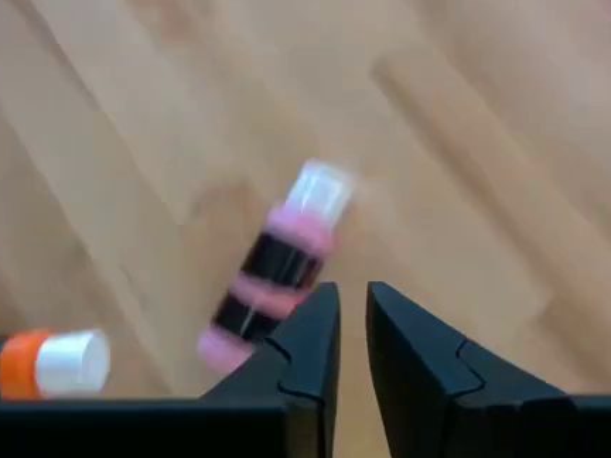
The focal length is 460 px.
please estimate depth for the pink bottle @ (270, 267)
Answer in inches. 7.9 inches
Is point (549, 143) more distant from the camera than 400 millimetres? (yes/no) No
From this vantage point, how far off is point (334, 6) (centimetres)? 26.1 centimetres
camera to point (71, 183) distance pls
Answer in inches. 9.8 inches
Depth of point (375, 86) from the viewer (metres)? 0.249 metres
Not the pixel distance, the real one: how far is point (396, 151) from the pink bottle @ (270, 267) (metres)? 0.094 metres
